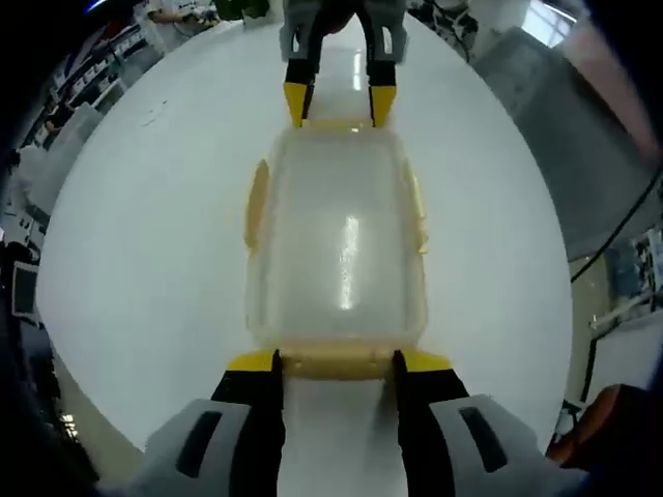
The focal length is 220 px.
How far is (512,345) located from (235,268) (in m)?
0.216

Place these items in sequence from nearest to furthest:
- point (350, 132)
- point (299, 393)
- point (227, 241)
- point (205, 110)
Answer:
point (299, 393)
point (227, 241)
point (350, 132)
point (205, 110)

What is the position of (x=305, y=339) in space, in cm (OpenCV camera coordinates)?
(-1.9, 5.2, 11.8)

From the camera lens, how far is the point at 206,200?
0.159 m

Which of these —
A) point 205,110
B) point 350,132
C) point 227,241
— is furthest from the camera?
point 205,110

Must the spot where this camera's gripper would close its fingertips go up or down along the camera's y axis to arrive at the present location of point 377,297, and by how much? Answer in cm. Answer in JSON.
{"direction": "up", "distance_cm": 2.2}

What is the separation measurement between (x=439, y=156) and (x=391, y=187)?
65mm

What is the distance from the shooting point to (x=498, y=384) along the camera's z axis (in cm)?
10.8

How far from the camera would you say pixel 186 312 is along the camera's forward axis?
129mm

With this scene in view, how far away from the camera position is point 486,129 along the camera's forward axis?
0.192m

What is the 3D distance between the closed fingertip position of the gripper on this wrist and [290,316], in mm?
28

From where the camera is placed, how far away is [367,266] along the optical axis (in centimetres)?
13.3

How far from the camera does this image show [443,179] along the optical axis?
164 millimetres

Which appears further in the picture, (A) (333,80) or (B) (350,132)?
(A) (333,80)

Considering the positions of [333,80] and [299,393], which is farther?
[333,80]

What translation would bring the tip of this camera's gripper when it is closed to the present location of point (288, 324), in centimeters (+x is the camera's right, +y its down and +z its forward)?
(-2.7, -0.5, 0.0)

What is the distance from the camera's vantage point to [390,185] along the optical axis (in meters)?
0.160

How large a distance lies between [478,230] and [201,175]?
0.245m

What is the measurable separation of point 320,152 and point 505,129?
0.249m

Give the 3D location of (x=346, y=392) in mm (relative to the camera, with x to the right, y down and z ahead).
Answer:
(5, 89, 114)

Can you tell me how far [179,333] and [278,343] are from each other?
8.3 cm

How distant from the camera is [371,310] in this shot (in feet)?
0.403

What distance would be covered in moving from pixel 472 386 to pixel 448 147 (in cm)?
20.6

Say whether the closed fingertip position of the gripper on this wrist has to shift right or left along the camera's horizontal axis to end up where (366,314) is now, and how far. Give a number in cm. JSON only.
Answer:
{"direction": "right", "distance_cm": 1.9}

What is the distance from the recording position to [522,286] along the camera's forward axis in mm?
133

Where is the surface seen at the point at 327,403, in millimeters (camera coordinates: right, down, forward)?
(-7, 96, 112)

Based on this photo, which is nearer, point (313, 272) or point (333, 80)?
point (313, 272)
